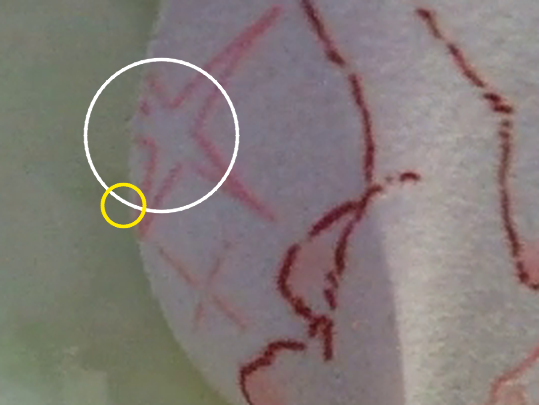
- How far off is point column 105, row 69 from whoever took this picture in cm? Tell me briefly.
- 7.9 cm, roughly.
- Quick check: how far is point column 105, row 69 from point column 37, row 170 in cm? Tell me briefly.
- Best guess: 1.3 cm.
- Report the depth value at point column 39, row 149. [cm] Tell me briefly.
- That's 8.2 cm.
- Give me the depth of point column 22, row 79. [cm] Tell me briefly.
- 8.0 cm, roughly.
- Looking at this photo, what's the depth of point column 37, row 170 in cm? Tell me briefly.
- Depth: 8.2 cm.
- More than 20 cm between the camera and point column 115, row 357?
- no
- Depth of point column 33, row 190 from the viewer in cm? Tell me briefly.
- I'd say 8.3 cm.
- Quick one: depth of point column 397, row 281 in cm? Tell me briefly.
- Depth: 7.9 cm.
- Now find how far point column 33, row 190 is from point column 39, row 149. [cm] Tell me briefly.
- approx 0.4 cm
